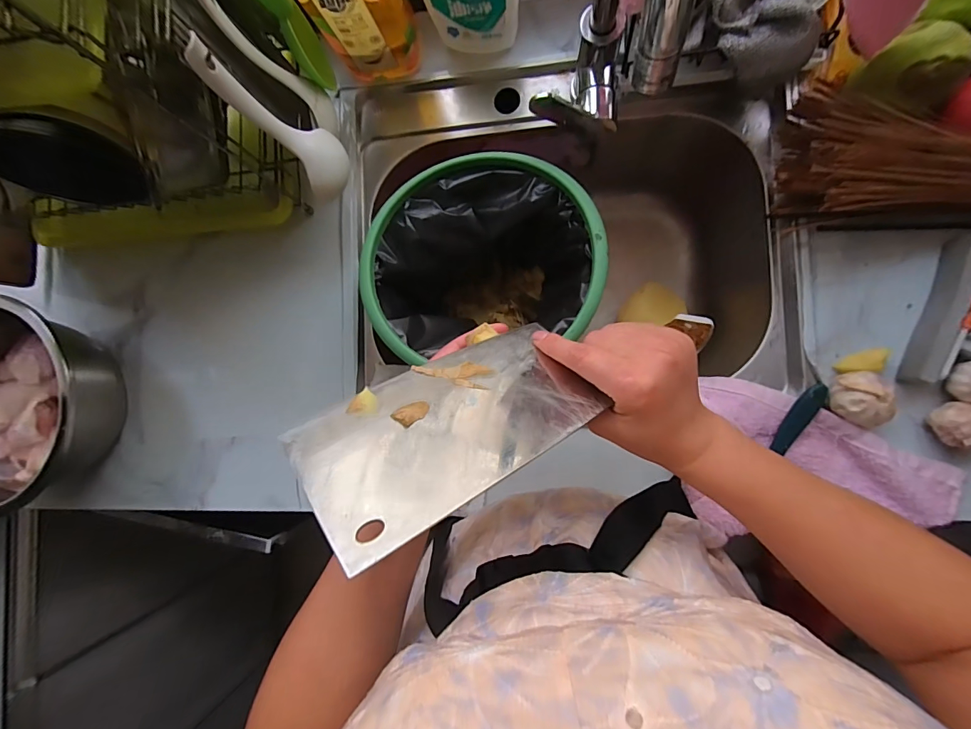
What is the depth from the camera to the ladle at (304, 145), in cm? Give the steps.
Edge pixels: (191, 32), (343, 189)
Actual span across the line of sight ≈ 20.0 cm
Apparent span = √((343 − 191)² + (189 − 32)²) = 219 px
Focal length ≈ 410 px
Distance from the camera = focal length × actual span / apparent span = 410 × 20.0 / 219 = 37.4 cm
